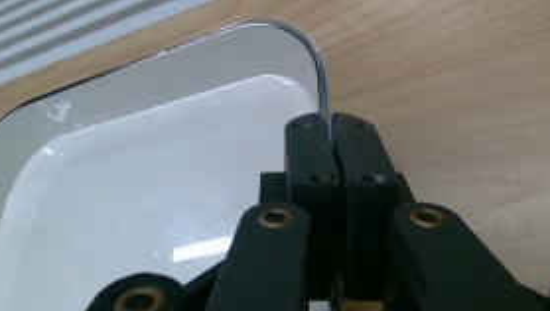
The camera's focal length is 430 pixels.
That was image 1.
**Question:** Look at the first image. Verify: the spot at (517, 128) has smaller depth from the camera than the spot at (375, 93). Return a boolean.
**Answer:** true

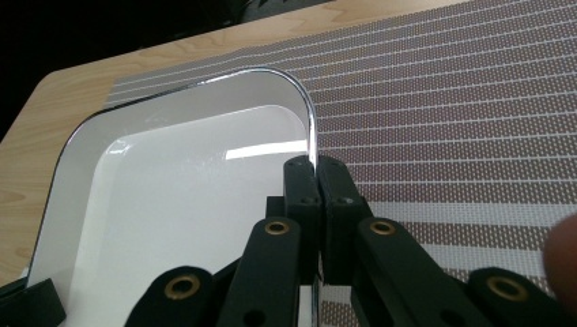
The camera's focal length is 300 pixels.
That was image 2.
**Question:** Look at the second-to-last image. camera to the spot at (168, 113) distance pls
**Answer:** approximately 195 mm

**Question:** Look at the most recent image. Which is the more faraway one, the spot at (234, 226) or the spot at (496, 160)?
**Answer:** the spot at (496, 160)

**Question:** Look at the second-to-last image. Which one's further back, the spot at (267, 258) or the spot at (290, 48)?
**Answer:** the spot at (290, 48)

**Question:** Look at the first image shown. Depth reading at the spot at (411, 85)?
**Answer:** approximately 156 mm

